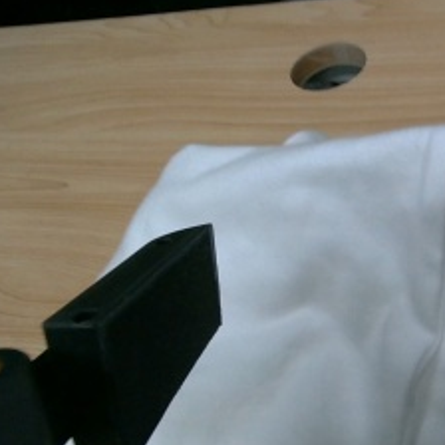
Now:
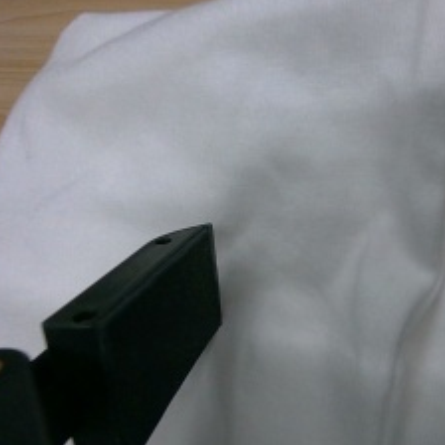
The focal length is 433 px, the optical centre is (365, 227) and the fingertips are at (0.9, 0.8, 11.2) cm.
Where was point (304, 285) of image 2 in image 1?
[347, 341]
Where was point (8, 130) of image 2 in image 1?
[135, 226]
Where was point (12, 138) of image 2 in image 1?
[138, 232]
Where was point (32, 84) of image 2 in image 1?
[153, 194]
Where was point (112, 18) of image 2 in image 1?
[214, 151]
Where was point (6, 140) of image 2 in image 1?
[133, 233]
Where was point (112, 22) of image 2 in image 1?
[214, 154]
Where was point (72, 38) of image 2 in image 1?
[182, 164]
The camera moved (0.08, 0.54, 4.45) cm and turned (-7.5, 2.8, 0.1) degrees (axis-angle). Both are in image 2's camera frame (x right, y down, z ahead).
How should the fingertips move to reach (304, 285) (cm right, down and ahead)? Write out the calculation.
Same point in image 1: (347, 341)
Lens distortion: small
Corrected for the turn = (347, 341) rotated by (7.5, -2.8, -0.1) degrees = (327, 282)
Shift in x = 327 - 304 = 23 px
Pixels from centre = 327 - 365 = -38 px
Depth = (focal length · move right - pixels from centre · move ahead) / shift = (433 · 0.08 - (-38) · 4.45) / 23 = (34.64 - (-169.1)) / 23 = 203.74 / 23 = 8.9 cm
Right of the camera = (x - centre x) · depth / focal length = (304 - 365) · 8.9 / 433 = -1.3 cm
Down from the camera = (y - centre y) · depth / focal length = (285 - 227) · 8.9 / 433 = 1.2 cm
From the fingertips = (right, down, depth) - fingertips = (-1.3, 1.2, 8.9) - (0.9, 0.8, 11.2) = (-2.2, 0.4, -2.3) cm
If I closed now, would that point be between the fingertips? maybe
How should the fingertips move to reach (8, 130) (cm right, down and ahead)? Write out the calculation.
Same point in image 1: (135, 226)
Lens distortion: small
Corrected for the turn = (135, 226) rotated by (7.5, -2.8, -0.1) degrees = (105, 169)
Shift in x = 105 - 8 = 97 px
Pixels from centre = 105 - 365 = -260 px
Depth = (focal length · move right - pixels from centre · move ahead) / shift = (433 · 0.08 - (-260) · 4.45) / 97 = (34.64 - (-1157)) / 97 = 1191.64 / 97 = 12.3 cm
Right of the camera ≈ -10.3 cm
Down from the camera ≈ -2.8 cm
From the fingertips = (right, down, depth) - fingertips = (-10.3, -2.8, 12.3) - (0.9, 0.8, 11.2) = (-11.2, -3.6, 1.1) cm
If I closed now, would that point be between the fingertips? no
